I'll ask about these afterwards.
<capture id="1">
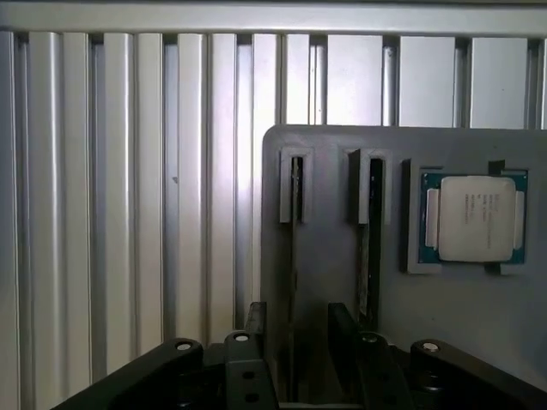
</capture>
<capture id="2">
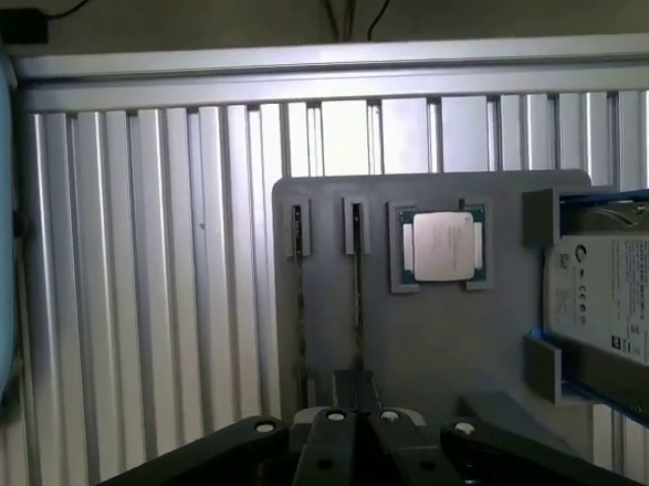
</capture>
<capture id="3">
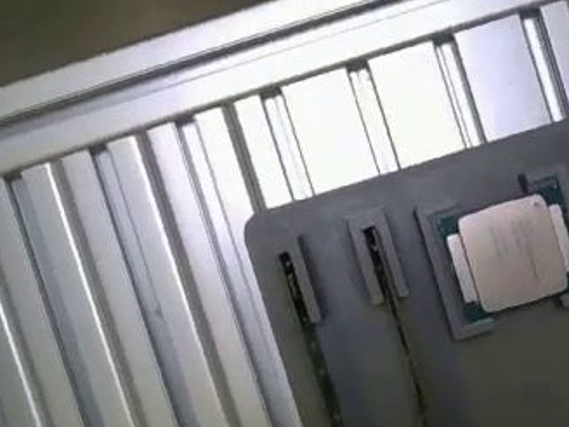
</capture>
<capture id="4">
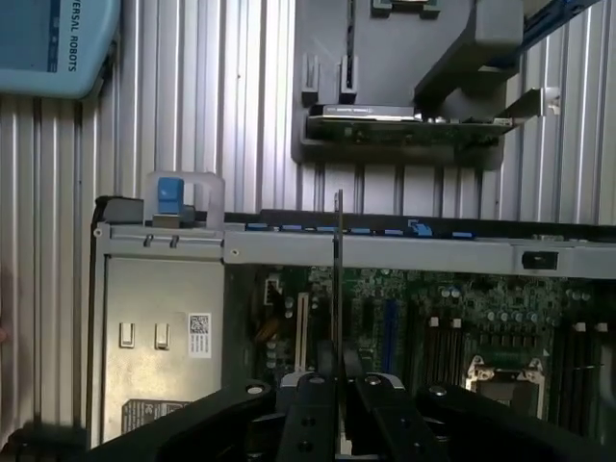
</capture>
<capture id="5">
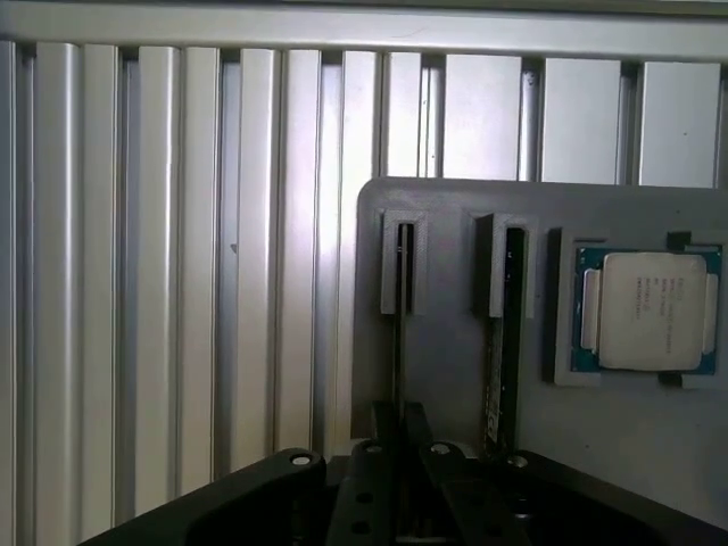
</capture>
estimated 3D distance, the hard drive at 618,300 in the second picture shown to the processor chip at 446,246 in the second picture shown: 0.093 metres.
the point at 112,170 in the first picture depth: 0.185 metres.
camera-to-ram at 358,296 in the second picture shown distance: 0.270 metres.
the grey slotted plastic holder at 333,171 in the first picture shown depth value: 0.177 metres.
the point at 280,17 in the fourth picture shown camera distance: 0.370 metres.
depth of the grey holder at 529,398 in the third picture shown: 0.281 metres.
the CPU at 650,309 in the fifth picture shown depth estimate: 0.157 metres.
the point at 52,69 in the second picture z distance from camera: 0.284 metres.
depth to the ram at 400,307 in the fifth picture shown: 0.149 metres.
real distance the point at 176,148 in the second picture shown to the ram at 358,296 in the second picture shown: 0.155 metres.
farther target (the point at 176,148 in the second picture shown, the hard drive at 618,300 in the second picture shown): The point at 176,148 in the second picture shown.
